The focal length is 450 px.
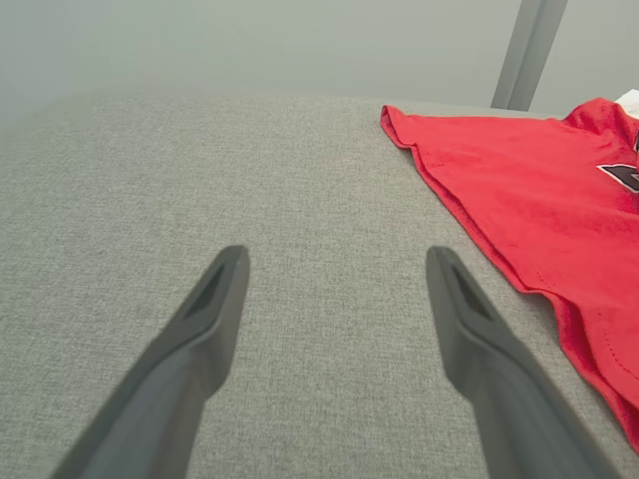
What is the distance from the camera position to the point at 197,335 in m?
0.080

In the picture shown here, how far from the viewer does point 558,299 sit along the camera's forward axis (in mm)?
213

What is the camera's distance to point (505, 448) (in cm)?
6.6

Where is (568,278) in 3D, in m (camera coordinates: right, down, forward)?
(0.134, 0.021, 0.239)

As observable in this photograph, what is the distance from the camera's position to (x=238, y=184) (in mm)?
299

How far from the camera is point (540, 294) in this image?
23.4 cm

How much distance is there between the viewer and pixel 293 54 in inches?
28.35

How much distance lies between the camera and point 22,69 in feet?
2.428

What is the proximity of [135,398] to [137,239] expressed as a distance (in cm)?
20.0

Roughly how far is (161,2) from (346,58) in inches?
11.75

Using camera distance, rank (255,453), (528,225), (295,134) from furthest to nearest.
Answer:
(295,134) → (528,225) → (255,453)

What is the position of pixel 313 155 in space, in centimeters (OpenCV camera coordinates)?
(-0.5, -6.2, 33.2)

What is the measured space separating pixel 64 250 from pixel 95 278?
0.033 m

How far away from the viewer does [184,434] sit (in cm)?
7.2

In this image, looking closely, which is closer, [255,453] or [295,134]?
[255,453]

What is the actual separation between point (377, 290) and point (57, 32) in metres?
0.743

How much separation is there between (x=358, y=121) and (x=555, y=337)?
25.0cm

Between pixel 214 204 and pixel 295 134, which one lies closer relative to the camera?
pixel 214 204

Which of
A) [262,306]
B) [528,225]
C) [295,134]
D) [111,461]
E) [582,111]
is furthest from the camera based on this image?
[582,111]

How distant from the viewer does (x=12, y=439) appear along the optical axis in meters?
0.168

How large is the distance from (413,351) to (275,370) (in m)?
0.063

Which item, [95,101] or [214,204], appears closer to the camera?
[214,204]

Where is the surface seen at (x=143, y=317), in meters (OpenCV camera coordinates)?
(-0.083, 0.037, 0.211)
